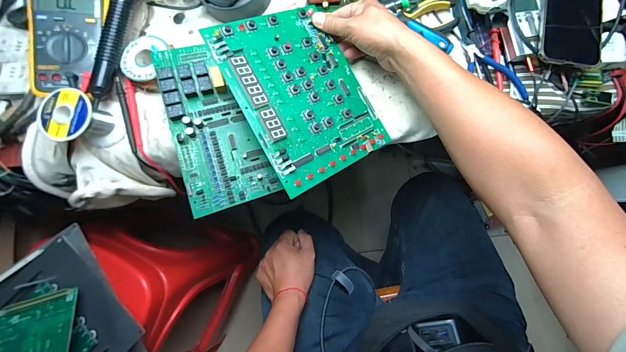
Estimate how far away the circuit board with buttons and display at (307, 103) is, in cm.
37.2
